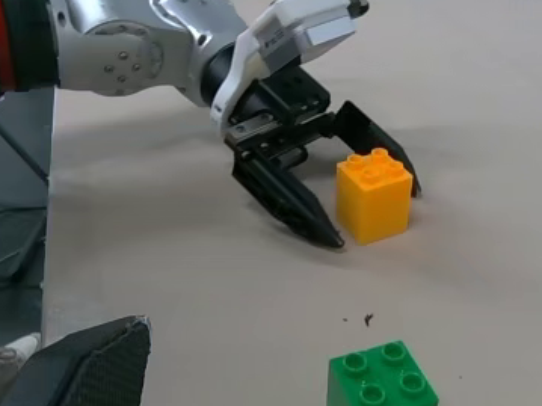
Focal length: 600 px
Rejecting the object shown lower in the frame, which of the green cube at (382,402) or the yellow cube at (375,186) would be chosen?
Answer: the yellow cube
With only the camera's flash lighting them and equally reflective surfaces, which should I tell someone will look dimmer, the yellow cube at (375,186) or the green cube at (382,402)?
Answer: the yellow cube
